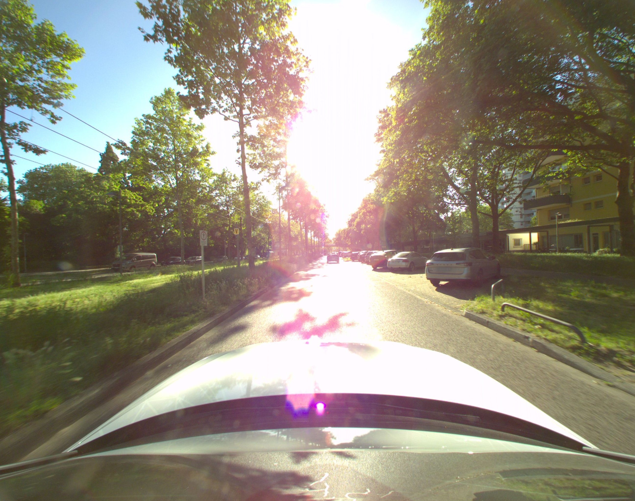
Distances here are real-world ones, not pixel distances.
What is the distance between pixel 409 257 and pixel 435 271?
25.2ft

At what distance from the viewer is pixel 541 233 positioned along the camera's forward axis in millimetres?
31482

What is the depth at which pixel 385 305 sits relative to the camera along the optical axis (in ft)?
22.0

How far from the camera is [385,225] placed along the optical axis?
29821mm

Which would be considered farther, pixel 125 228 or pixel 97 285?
pixel 125 228

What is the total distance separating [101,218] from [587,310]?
35289 millimetres

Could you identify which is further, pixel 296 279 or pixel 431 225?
pixel 431 225

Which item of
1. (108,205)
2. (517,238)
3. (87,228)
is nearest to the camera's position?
(87,228)

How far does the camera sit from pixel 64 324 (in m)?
3.94

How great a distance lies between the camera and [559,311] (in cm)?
481

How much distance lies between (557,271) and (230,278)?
1484 cm

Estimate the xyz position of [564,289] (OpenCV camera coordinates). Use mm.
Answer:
(7097, 1167, 6966)

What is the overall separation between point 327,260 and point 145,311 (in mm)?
28104

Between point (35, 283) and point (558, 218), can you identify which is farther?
point (558, 218)

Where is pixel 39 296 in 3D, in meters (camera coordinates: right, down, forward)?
(-10.68, 1.76, 8.98)

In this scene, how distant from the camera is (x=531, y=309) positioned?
5.13 meters

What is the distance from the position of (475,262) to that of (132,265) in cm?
3241

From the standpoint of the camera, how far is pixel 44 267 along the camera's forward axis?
101 ft

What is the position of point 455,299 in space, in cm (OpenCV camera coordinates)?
(401, 150, 712)

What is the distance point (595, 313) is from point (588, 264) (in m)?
8.89

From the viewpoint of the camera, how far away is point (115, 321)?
188 inches

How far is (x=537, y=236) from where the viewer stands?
34.6m

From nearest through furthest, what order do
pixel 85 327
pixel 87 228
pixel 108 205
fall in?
pixel 85 327 → pixel 87 228 → pixel 108 205
